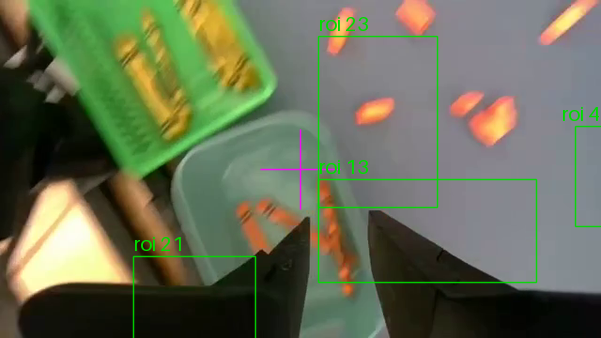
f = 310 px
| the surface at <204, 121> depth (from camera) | 242 millimetres. |
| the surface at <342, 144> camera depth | 242 millimetres. |
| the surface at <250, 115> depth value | 248 millimetres. |
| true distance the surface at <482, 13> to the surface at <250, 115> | 189 millimetres. |
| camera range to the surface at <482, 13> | 219 millimetres. |
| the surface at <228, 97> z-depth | 240 millimetres. |
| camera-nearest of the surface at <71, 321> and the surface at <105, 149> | The surface at <71, 321>. |
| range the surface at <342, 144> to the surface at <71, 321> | 218 millimetres. |
